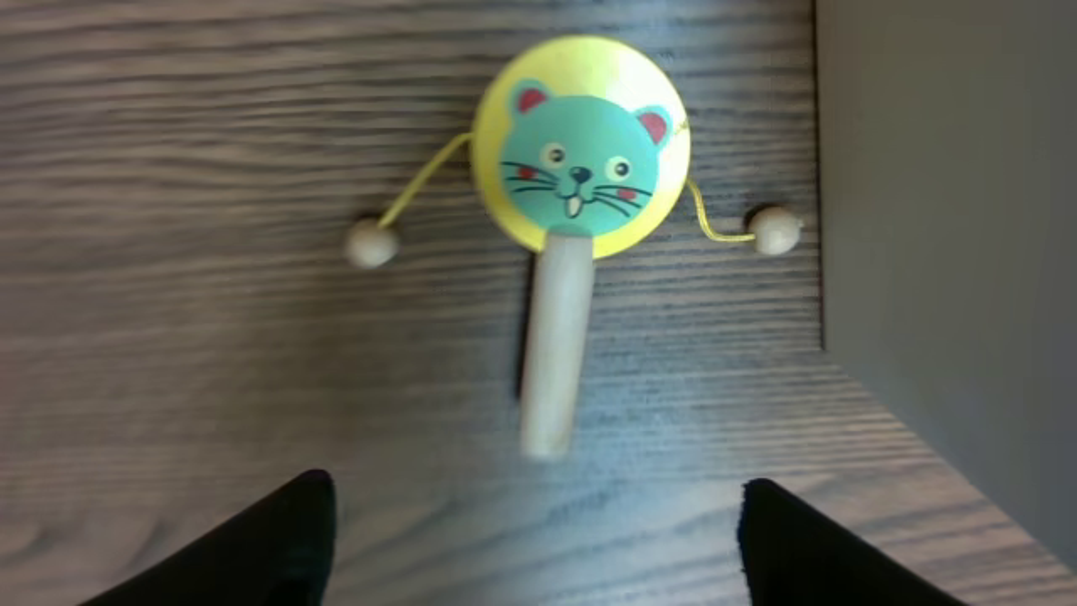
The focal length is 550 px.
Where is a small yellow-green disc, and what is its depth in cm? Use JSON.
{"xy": [581, 145], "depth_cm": 12.4}
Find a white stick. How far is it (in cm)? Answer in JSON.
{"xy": [562, 285], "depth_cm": 13.2}
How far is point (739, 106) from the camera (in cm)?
12.9
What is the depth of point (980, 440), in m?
0.095
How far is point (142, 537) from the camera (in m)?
0.177
